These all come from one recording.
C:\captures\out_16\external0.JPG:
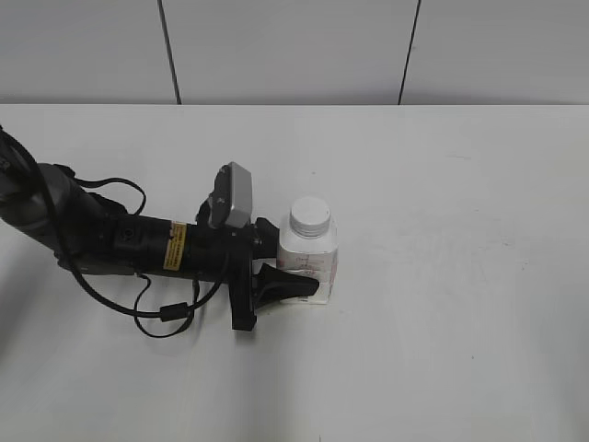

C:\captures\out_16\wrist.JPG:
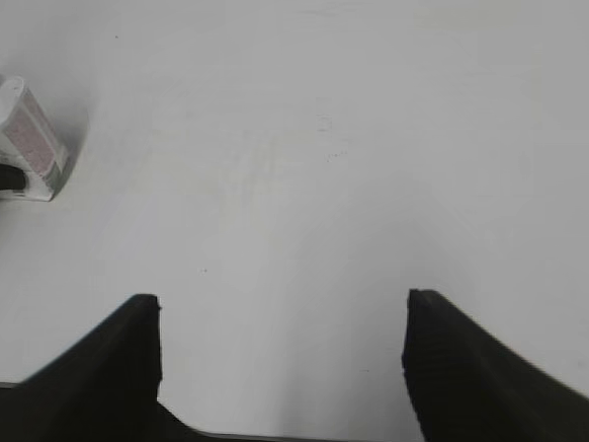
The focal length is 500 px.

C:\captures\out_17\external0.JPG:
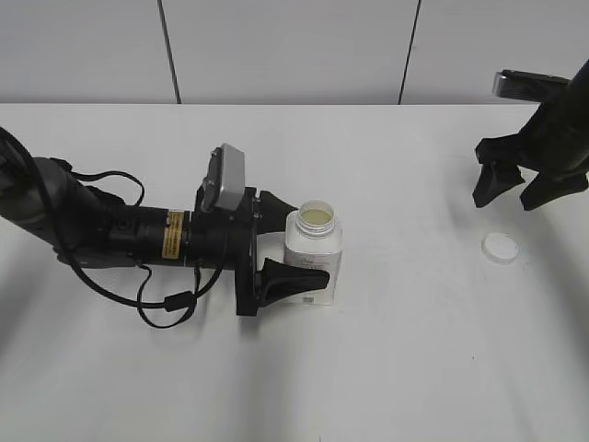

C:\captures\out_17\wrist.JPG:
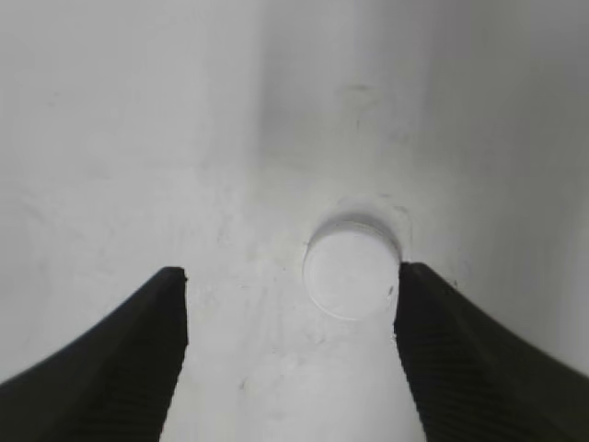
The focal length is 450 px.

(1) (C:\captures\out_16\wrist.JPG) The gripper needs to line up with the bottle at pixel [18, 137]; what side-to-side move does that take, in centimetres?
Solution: left by 19.9
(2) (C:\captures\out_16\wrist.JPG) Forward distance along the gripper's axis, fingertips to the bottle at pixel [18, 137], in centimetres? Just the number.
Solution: 28.6
